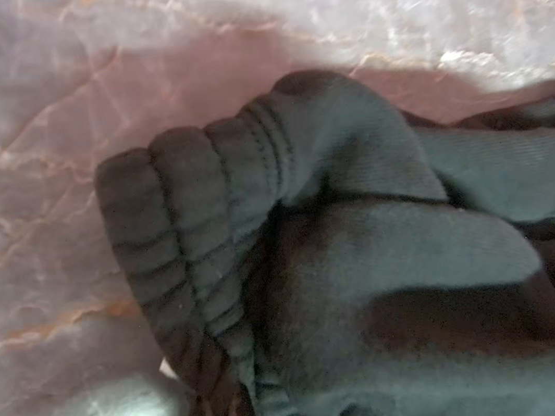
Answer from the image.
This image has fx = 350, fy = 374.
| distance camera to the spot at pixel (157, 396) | 4.2 in. |
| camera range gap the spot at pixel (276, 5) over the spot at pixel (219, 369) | 1.1 in. |
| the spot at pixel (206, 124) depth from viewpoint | 4.5 in. |
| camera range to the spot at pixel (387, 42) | 6.0 in. |
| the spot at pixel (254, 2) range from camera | 4.8 in. |
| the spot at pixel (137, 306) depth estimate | 4.1 in. |
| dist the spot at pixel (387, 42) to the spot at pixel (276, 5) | 2.0 in. |
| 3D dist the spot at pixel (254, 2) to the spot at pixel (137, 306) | 4.1 in. |
